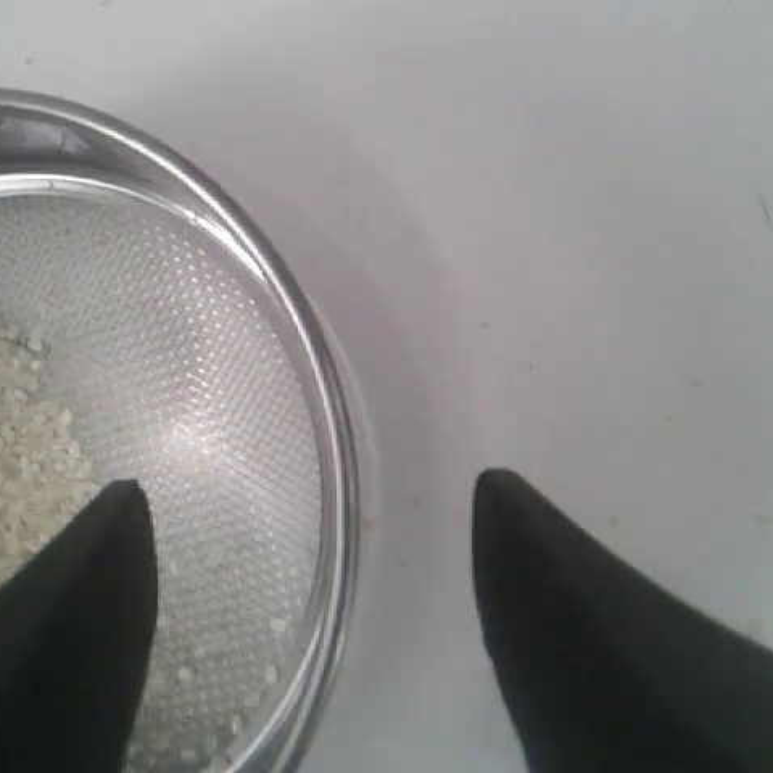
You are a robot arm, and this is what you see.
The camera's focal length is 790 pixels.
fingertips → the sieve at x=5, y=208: 6.2 in.
